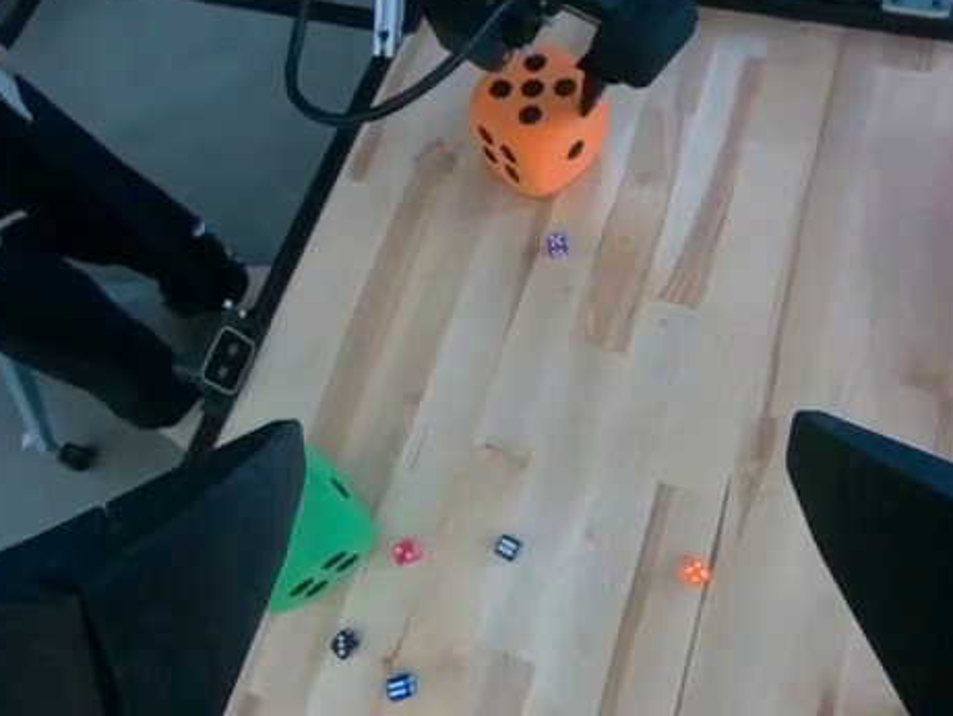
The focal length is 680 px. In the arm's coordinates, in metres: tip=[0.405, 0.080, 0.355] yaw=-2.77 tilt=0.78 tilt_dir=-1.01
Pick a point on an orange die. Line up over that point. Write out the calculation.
Orange die: at (540, 143)
Going straight down, the gripper lands at: (614, 581)
Error right in the picture ~ -0.031 m
Error up in the picture ~ 0.283 m
Picture right, in the arm's axes = (cos(yaw), sin(yaw)) = (cos(-2.77), sin(-2.77)) = (-0.932, -0.363)
Picture up, in the arm's axes = (-sin(yaw), cos(yaw)) = (0.363, -0.932)
Move = error right * picture right + error up * picture up = -0.031 * (-0.932, -0.363) + 0.283 * (0.363, -0.932) = (0.132, -0.253) m
Target = tip + move = (0.405, 0.080) + (0.132, -0.253) = (0.537, -0.173) m
Length of the move = sqrt(0.132**2 + (-0.253)**2) = 0.285 m
Lined up before the move (within 0.02 m)? 0.285 >= 0.02, so no
